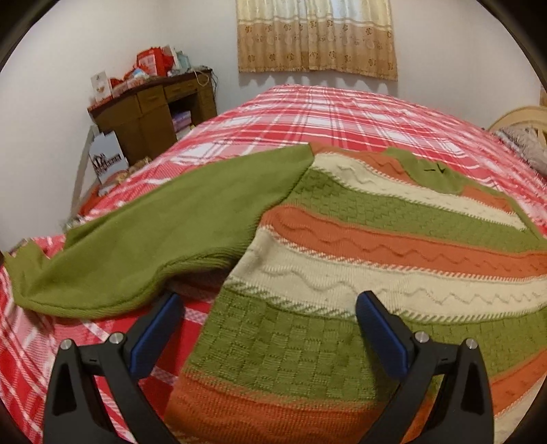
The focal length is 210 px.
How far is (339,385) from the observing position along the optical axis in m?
0.072

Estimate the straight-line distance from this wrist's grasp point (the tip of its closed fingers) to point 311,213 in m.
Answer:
0.061

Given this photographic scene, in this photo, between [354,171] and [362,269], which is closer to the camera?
[362,269]

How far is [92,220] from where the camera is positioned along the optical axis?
0.149 metres

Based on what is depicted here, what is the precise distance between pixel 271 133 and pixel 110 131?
1.552 m

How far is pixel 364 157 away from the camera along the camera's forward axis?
0.207 meters

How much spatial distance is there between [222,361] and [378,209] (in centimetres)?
15.6

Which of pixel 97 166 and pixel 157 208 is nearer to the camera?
pixel 157 208

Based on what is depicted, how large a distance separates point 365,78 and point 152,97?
1.796 m

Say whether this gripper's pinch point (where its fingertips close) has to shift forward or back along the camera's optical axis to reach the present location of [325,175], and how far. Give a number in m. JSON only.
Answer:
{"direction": "forward", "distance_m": 0.041}

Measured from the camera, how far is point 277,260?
11.6 cm

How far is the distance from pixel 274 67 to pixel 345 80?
2.183ft

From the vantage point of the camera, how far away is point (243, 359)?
0.266 feet

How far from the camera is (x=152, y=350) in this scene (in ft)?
0.227

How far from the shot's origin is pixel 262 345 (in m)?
0.086

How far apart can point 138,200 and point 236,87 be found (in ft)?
7.038

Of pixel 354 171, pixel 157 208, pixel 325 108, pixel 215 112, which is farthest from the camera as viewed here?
pixel 215 112

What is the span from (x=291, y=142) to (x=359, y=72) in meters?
1.850

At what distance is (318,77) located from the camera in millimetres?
1505

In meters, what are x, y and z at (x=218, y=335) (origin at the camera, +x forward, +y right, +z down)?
(0.087, -0.023, 0.047)

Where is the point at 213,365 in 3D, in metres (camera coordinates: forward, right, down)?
(0.077, -0.024, 0.059)

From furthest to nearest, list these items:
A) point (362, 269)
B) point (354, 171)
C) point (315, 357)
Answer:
point (354, 171) → point (362, 269) → point (315, 357)

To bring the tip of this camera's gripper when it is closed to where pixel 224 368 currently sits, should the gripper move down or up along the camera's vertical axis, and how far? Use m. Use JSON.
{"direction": "down", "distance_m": 0.025}

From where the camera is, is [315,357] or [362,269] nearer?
[315,357]

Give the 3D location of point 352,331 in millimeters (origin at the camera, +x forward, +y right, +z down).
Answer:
(89, 42, 48)

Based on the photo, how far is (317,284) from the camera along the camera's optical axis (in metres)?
0.109

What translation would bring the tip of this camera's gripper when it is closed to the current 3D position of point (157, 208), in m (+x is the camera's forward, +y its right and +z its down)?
(0.025, -0.090, -0.055)
